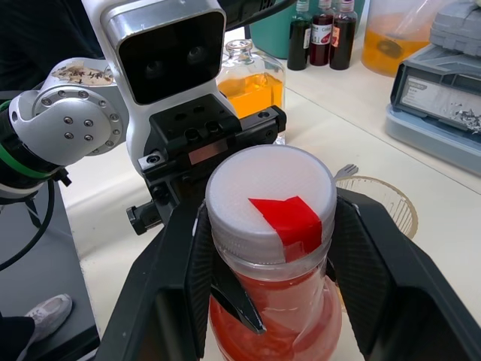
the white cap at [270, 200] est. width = 3.2 cm.
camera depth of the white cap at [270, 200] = 7.8 cm.
